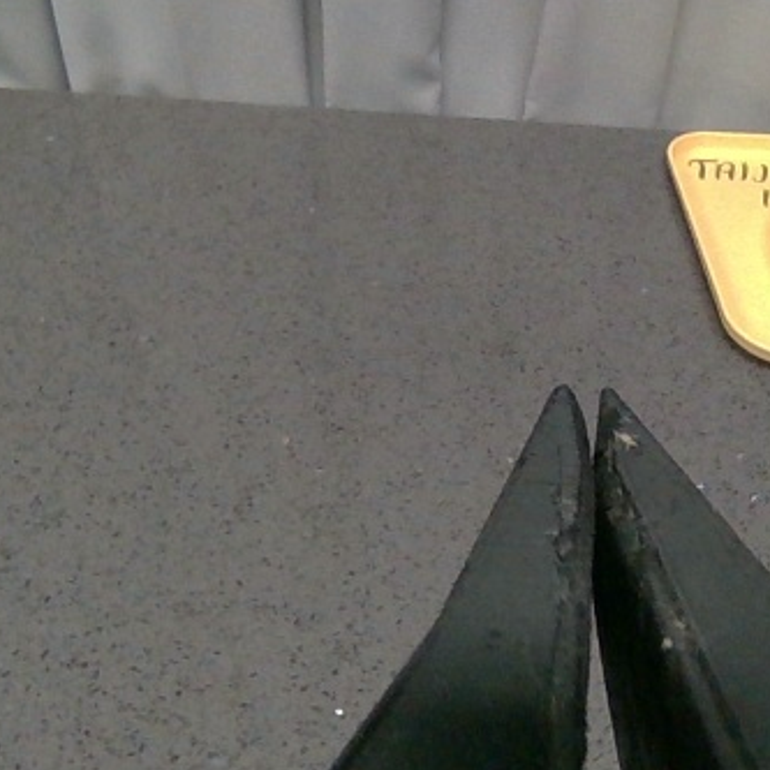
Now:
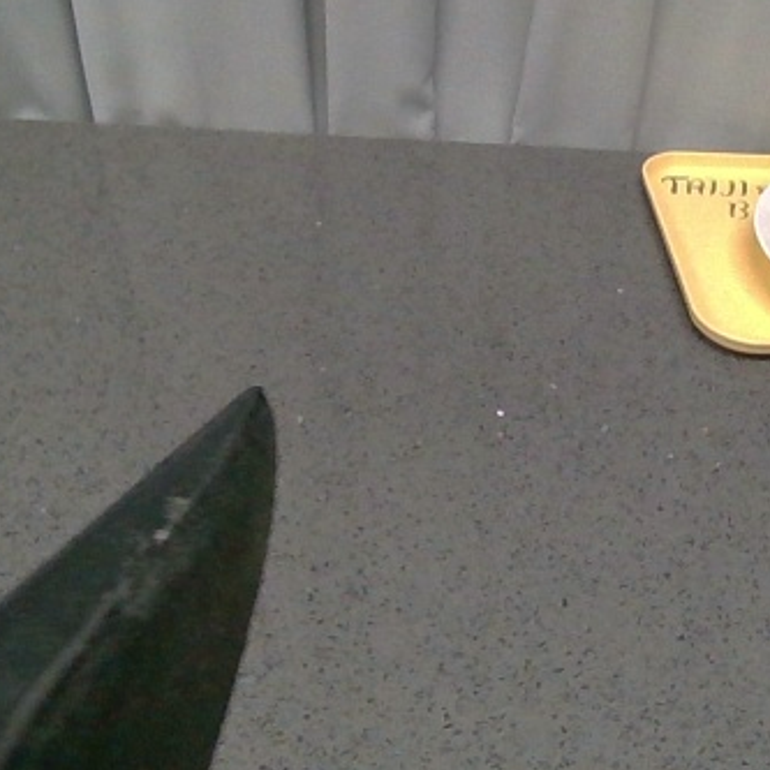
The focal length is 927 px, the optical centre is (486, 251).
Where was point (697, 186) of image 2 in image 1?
[727, 170]
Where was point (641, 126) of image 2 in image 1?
[666, 102]
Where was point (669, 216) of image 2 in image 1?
[697, 204]
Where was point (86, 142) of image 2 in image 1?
[61, 114]
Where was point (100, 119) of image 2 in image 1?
[77, 87]
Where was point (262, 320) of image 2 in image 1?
[247, 321]
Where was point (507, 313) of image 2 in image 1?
[519, 315]
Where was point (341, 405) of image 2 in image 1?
[332, 424]
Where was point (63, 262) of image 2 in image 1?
[30, 251]
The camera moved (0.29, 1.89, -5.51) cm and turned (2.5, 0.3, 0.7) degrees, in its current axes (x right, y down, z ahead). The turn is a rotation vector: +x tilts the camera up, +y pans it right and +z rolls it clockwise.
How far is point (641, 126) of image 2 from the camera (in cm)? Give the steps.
Same point in image 1: (666, 102)
Lens distortion: small
Without the rotation = (666, 102) rotated by (-2.5, -0.3, -0.7) degrees = (658, 141)
Parallax in x = 658 - 641 = 17 px
Pixels from centre = 658 - 486 = 172 px
Depth = (focal length · move right - pixels from centre · move ahead) / parallax = (927 · 0.29 - 172 · (-5.51)) / 17 = (268.83 - (-947.72)) / 17 = 1216.55 / 17 = 71.6 cm
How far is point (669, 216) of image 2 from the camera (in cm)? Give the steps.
Same point in image 1: (697, 204)
Lens distortion: small
Without the rotation = (697, 204) rotated by (-2.5, -0.3, -0.7) degrees = (691, 242)
Parallax in y = 242 - 216 = 26 px
Pixels from centre = 242 - 251 = -9 px
Depth = (focal length · move down - pixels from centre · move ahead) / parallax = (927 · 1.89 - (-9) · (-5.51)) / 26 = (1752.03 - 49.59) / 26 = 1702.44 / 26 = 65.5 cm
